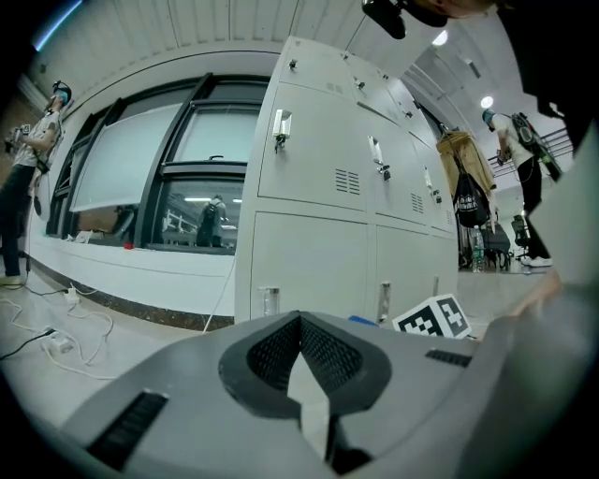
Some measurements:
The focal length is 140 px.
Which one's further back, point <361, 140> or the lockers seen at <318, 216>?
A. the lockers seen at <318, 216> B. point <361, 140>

B. point <361, 140>

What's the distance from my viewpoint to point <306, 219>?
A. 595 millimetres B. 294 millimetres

B. 294 millimetres

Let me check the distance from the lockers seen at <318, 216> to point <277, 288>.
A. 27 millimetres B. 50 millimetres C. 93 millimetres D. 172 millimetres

D. 172 millimetres

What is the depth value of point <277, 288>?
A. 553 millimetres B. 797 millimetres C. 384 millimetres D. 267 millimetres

D. 267 millimetres

